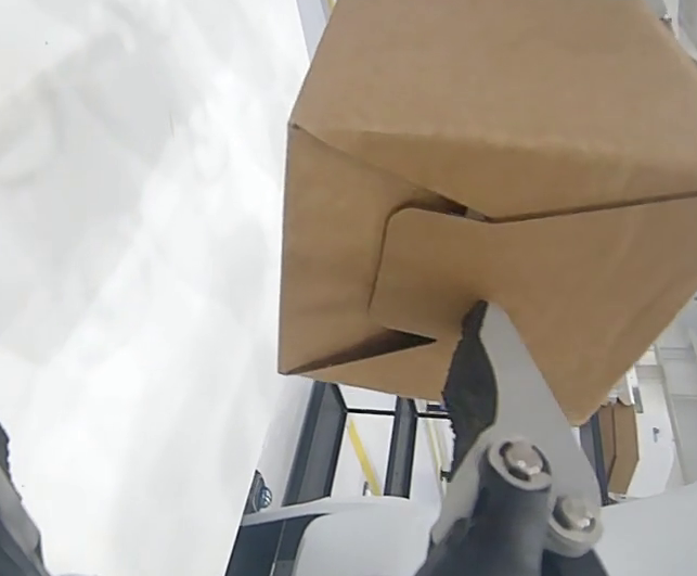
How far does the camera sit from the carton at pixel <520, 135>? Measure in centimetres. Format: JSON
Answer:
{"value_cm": 9.5}
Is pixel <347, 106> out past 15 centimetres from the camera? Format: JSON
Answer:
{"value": false}
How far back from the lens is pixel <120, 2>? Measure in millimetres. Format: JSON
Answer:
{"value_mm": 284}
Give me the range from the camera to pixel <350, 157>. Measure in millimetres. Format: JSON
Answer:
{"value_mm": 97}
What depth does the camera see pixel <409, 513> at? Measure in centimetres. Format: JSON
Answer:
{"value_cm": 58.9}
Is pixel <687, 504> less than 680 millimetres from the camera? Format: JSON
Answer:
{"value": true}
